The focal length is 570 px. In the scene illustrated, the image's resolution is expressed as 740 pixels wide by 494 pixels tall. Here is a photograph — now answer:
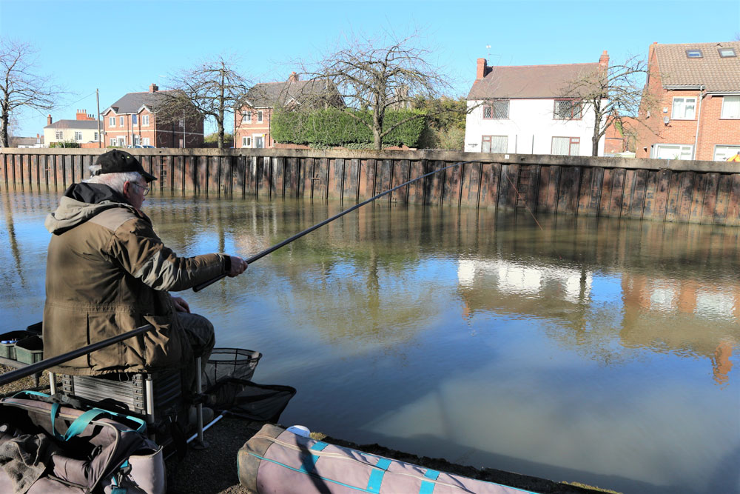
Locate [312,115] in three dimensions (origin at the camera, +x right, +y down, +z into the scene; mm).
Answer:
(-2162, -4965, 21391)

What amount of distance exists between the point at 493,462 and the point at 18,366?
9.91 feet

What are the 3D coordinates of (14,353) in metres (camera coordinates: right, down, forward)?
(-2.29, 0.69, 3.66)

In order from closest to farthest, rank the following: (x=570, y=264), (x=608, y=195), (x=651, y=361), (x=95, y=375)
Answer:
(x=95, y=375)
(x=651, y=361)
(x=570, y=264)
(x=608, y=195)

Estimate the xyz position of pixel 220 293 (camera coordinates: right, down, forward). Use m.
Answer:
(-1.81, 0.56, 6.85)

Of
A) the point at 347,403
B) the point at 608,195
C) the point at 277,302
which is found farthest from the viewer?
the point at 608,195

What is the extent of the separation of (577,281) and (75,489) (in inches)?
270

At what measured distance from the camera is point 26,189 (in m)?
21.0

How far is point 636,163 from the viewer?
1468 centimetres

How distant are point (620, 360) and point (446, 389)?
175cm

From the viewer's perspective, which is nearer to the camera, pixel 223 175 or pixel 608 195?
pixel 608 195

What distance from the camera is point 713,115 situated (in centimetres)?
2912

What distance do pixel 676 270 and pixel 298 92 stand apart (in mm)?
15683

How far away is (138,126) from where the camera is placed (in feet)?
212

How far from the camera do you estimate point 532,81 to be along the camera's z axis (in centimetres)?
3959

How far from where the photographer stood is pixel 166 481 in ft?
8.21

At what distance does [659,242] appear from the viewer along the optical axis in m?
11.1

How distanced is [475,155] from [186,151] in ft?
34.4

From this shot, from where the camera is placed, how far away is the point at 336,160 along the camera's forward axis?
58.8ft

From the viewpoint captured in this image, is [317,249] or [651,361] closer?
[651,361]

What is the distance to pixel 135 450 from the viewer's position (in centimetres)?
230

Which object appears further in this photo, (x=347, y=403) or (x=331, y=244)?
(x=331, y=244)

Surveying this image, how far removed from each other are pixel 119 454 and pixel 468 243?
28.9 feet
